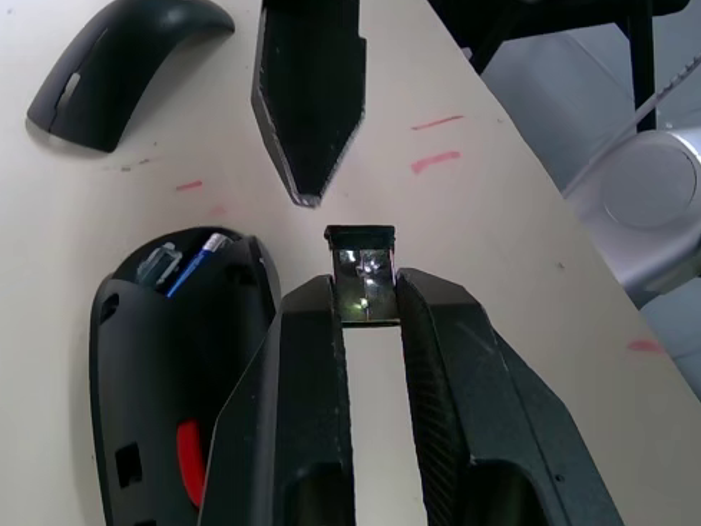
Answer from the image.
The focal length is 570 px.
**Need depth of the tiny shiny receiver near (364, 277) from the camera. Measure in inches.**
4.0 in

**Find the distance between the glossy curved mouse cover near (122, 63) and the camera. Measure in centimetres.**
23.8 cm

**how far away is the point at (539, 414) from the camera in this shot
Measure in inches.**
2.6 in

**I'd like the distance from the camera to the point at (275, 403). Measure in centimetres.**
6.5 cm

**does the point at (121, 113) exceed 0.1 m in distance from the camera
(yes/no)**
yes

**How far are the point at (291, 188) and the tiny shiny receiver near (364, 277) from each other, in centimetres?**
3.9 cm

